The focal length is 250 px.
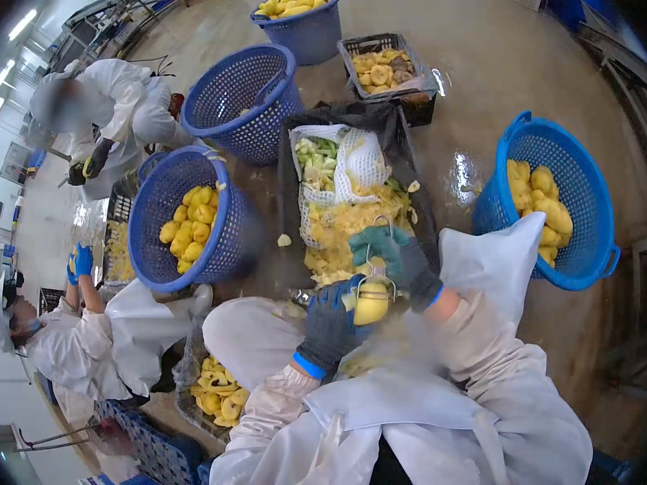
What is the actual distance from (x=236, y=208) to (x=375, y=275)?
0.493 meters

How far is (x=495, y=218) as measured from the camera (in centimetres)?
52.6

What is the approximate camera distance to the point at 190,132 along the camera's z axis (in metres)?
0.704

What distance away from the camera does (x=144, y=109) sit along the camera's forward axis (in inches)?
24.01

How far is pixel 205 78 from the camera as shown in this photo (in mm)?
743

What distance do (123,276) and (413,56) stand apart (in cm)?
140.6

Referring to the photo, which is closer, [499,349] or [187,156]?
[499,349]

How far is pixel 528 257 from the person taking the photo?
12.04 inches

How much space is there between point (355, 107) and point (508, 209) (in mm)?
456

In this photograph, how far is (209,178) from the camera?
0.856 meters

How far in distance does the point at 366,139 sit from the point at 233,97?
0.677m

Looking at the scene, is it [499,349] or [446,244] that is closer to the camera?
[499,349]

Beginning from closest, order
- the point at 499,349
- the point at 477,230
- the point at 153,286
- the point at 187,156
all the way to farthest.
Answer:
the point at 499,349, the point at 153,286, the point at 477,230, the point at 187,156

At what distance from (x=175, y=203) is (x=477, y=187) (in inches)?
43.74

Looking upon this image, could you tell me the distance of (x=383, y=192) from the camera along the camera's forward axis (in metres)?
0.656

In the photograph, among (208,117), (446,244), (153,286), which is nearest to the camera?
(446,244)

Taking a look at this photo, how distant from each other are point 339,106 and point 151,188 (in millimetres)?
684

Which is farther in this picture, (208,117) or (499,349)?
(208,117)

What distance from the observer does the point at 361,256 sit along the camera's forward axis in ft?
1.174

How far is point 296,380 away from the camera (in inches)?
13.08

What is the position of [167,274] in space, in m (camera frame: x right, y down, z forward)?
(-0.527, 0.107, 0.721)

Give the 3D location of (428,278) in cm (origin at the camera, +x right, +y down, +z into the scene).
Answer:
(14.3, 4.8, 31.5)

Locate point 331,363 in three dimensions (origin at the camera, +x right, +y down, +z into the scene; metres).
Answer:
(0.014, 0.188, 0.357)
